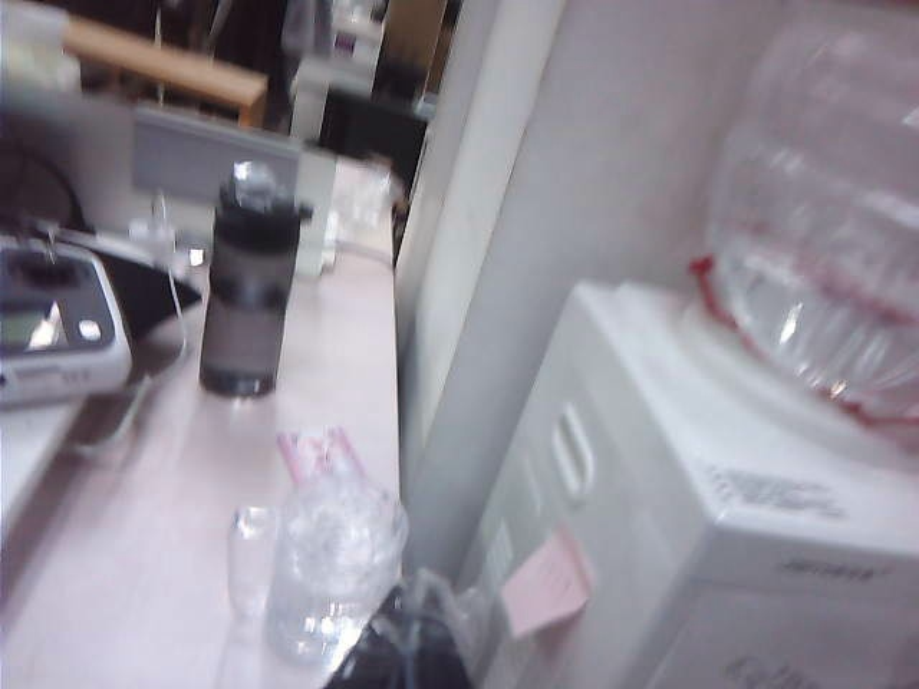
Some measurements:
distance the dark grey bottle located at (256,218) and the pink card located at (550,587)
My estimate is 36.6 centimetres.
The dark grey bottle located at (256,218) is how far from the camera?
Maybe 53.3 centimetres.
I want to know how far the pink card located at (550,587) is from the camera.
Looks like 45.7 centimetres.
